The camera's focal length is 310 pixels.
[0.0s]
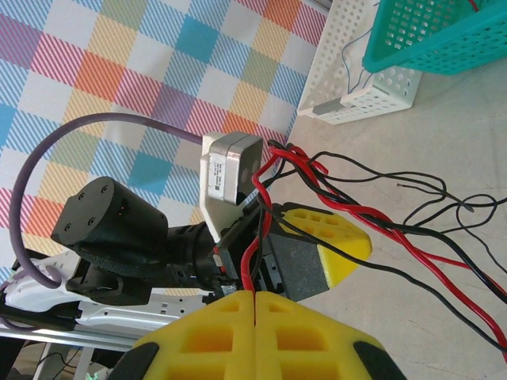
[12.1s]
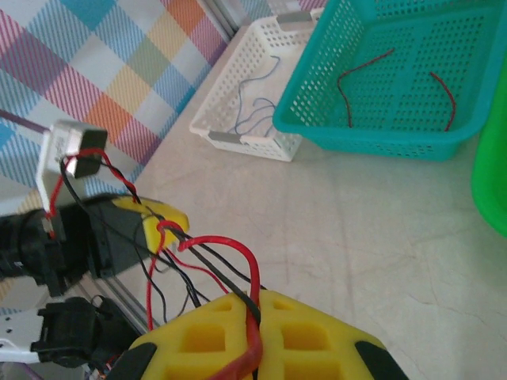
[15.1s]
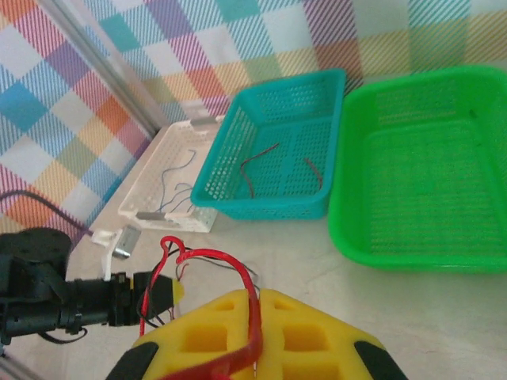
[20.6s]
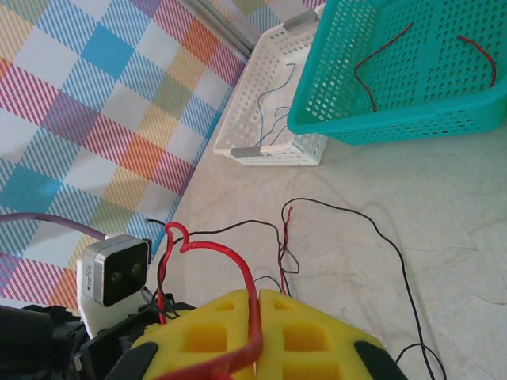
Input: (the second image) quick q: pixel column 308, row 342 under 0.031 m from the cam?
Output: No.
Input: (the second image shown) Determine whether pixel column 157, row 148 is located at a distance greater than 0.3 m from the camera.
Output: Yes.
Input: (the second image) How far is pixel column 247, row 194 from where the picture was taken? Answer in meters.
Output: It's about 0.562 m away.
